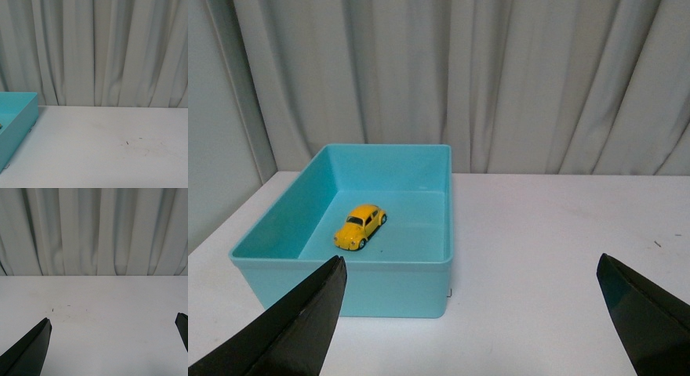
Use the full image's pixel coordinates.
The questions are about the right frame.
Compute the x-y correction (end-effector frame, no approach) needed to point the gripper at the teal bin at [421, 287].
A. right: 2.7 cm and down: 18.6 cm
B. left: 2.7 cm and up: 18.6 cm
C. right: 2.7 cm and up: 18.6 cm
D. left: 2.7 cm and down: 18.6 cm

D.

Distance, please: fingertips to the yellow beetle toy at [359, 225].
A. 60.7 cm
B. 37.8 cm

B.

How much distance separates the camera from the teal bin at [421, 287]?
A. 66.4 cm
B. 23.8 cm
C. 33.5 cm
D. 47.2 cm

C.

